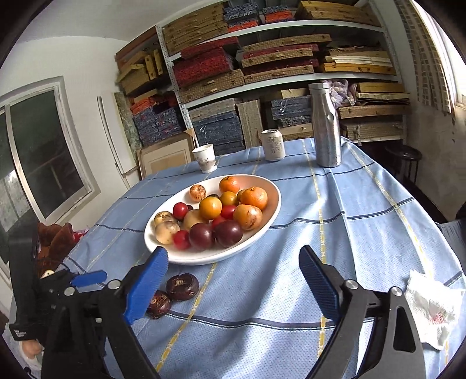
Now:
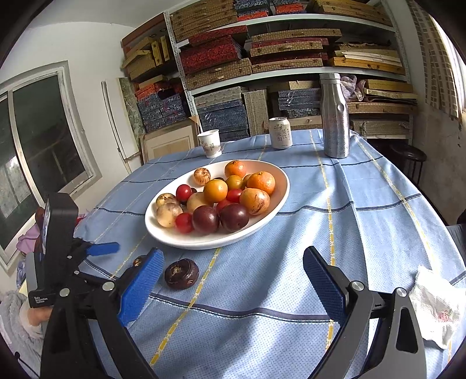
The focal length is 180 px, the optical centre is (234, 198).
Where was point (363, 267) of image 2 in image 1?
[353, 276]
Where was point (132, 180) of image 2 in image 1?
[131, 196]
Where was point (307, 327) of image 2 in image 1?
[300, 335]
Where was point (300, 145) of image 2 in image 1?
[293, 156]
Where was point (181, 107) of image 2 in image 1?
[176, 121]
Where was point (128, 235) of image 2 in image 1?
[128, 252]
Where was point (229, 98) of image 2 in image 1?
[223, 110]
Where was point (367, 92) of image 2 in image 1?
[359, 95]
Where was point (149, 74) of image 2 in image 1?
[144, 88]
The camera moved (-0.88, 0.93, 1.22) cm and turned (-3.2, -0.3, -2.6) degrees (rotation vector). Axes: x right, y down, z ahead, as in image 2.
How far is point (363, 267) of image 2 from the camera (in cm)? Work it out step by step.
Match in image 1: (353, 276)
Lens distortion: too large to triangulate
Estimated depth ≈ 14.7 cm
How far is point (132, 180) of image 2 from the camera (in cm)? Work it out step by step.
Match in image 1: (131, 196)
Lens distortion: too large to triangulate
Estimated depth ≈ 59.5 cm
